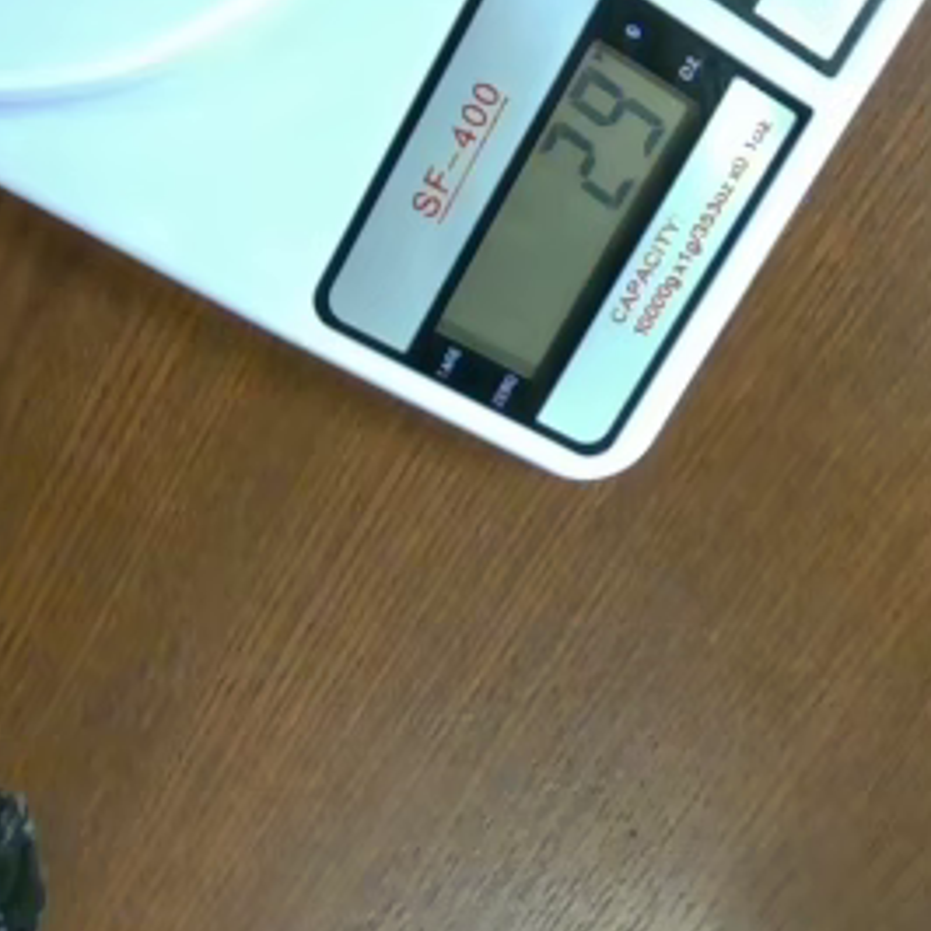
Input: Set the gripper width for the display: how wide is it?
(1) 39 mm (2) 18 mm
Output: (2)
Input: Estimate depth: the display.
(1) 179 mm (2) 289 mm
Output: (1)
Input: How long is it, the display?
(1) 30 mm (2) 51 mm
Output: (2)
